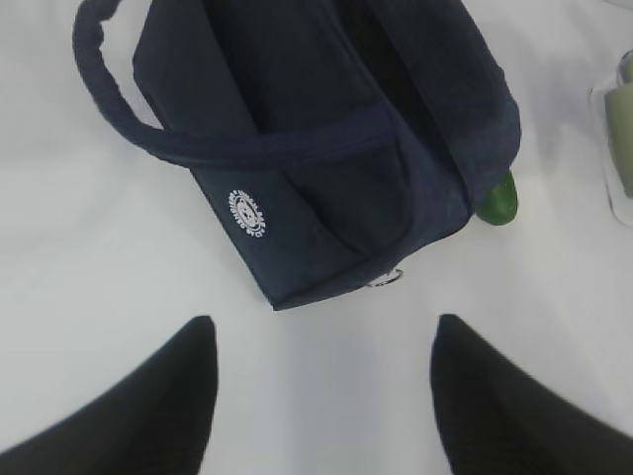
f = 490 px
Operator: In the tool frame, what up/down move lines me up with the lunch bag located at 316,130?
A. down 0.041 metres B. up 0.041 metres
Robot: B
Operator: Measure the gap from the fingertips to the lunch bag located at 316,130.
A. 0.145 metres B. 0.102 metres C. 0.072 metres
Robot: B
